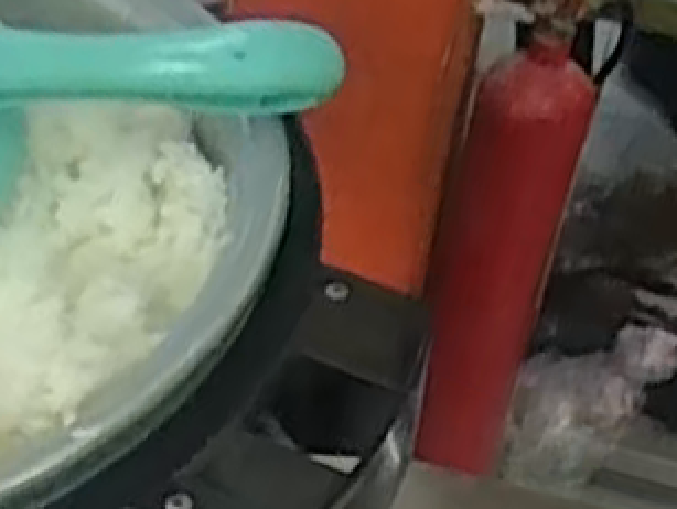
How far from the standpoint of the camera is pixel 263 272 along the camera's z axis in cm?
43.9

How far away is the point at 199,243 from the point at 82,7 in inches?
5.96

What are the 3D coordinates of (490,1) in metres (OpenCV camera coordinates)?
(0.146, -0.244, 1.342)

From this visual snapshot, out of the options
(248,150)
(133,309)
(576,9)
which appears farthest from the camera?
(576,9)

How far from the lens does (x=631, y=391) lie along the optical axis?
1953 mm

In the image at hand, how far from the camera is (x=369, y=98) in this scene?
136.9 centimetres

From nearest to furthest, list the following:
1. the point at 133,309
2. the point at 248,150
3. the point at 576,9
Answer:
1. the point at 133,309
2. the point at 248,150
3. the point at 576,9

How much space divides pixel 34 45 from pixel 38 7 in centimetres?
14.2

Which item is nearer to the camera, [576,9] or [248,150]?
[248,150]

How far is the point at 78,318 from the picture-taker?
0.408 meters

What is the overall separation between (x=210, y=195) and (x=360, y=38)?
32.94 inches

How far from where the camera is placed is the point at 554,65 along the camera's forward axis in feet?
4.352

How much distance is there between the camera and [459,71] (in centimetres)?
133.7

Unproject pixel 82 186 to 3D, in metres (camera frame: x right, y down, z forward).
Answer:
(-0.091, -0.024, 0.486)

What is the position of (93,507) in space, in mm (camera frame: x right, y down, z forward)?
(-65, 67, 357)

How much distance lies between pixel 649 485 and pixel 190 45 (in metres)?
1.513

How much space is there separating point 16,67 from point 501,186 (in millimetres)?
1140

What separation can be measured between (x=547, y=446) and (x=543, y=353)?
0.422ft

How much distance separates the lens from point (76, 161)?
49.0 centimetres

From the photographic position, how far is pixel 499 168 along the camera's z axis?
1.513 meters

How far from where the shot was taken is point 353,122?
1.401 m

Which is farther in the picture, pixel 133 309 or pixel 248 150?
pixel 248 150
